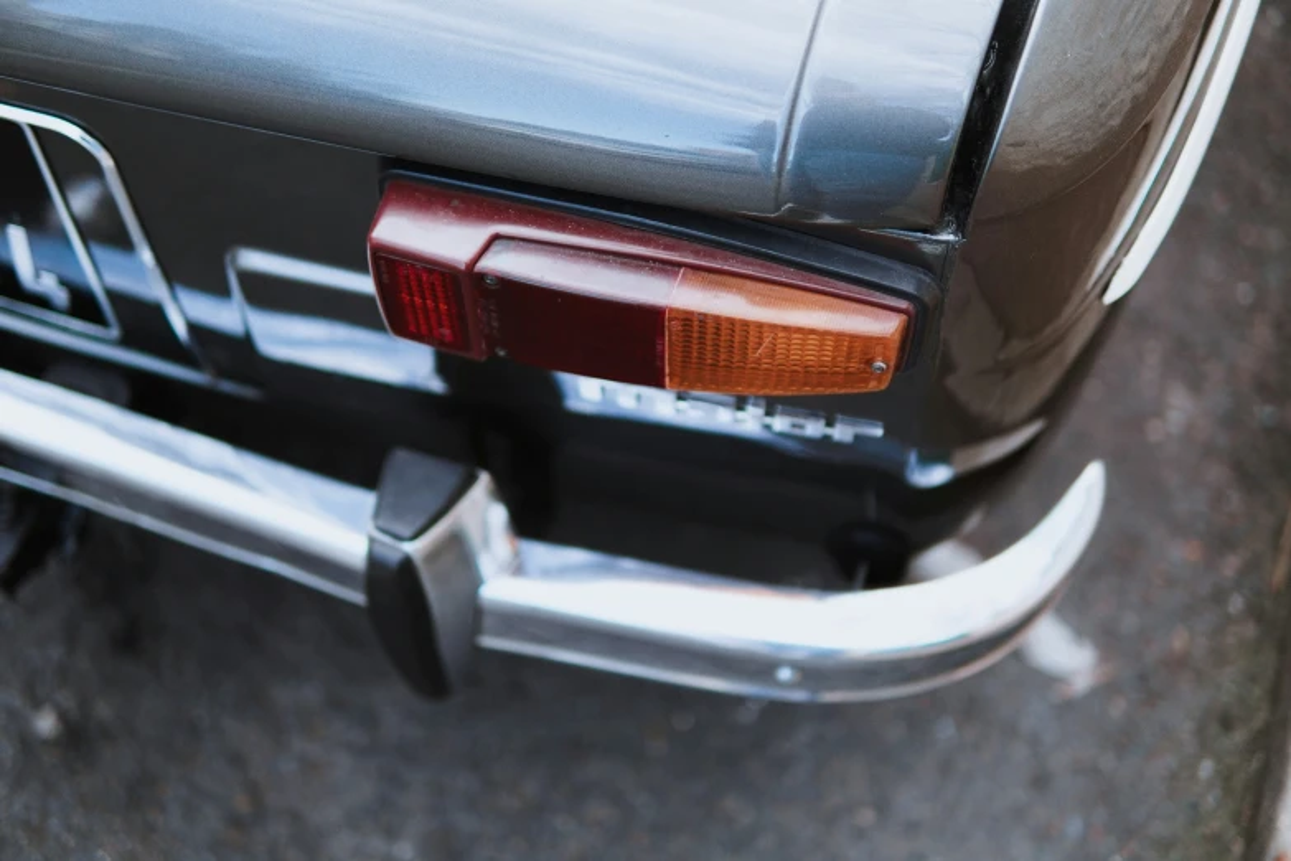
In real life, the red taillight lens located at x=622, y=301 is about 24.3 centimetres long.
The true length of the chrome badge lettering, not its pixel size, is 16.2 centimetres.
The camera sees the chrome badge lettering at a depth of 91.4 centimetres.
